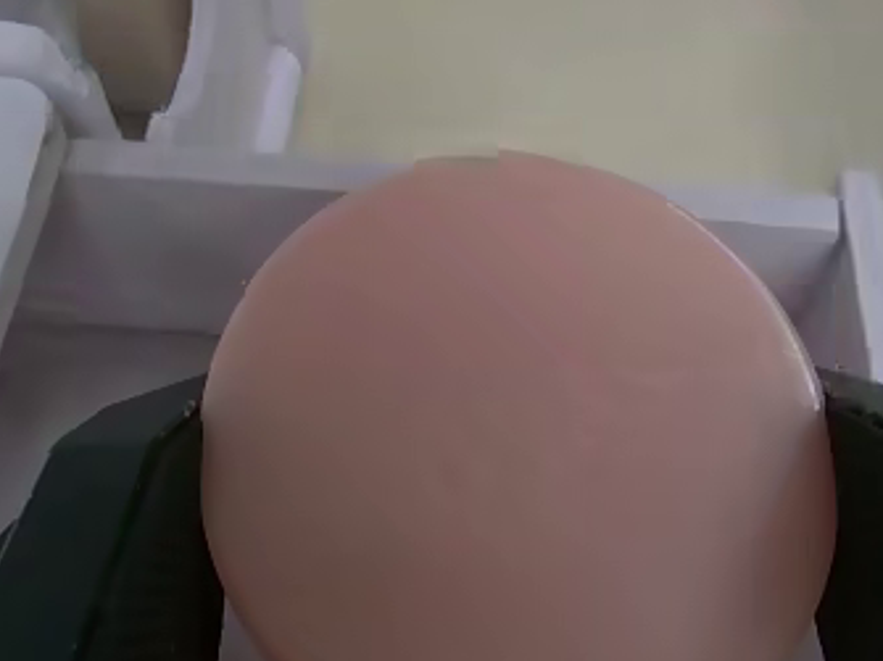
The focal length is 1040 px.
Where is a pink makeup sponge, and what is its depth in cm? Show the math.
Location: (523, 491)
Endpoints: (203, 505), (827, 442)
Size in pixels = √((827 − 203)² + (505 − 442)²) = 627 px
Actual size ≈ 5.3 cm
Distance = focal length × actual size ÷ size in pixels = 1040 × 5.3 ÷ 627 = 8.8 cm
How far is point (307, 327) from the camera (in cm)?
9.0
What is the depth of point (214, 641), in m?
0.090
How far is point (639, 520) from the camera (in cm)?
8.4
